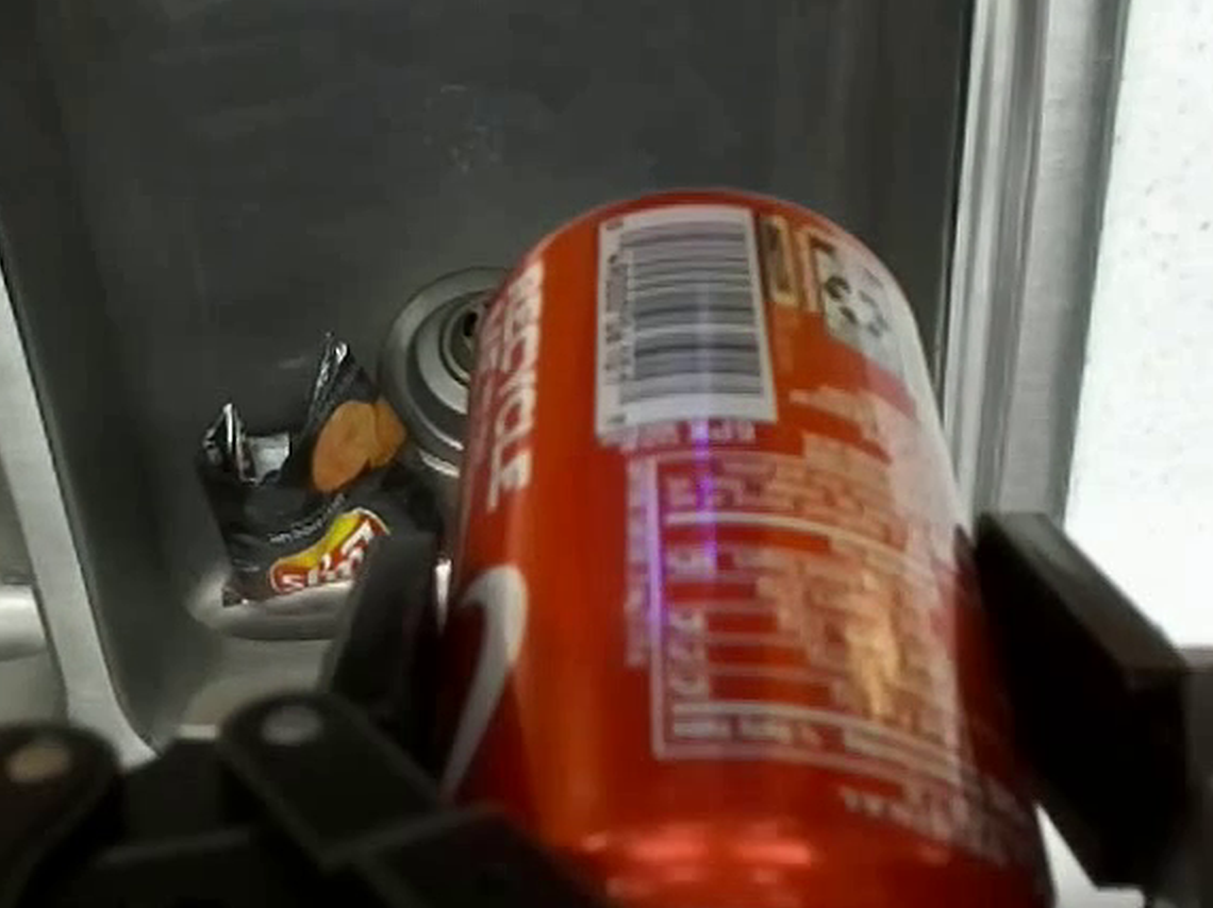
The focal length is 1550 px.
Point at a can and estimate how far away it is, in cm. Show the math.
Location: (703, 543)
Edges: (452, 571), (969, 561)
Apparent size = sqrt((969 - 452)^2 + (571 - 561)^2) = 517 px
Physical size: about 4.9 cm
Depth = focal length * physical size / apparent size = 1550 * 4.9 / 517 = 14.7 cm
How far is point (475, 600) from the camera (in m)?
0.149
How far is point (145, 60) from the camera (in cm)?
66.9
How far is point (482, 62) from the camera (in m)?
0.671
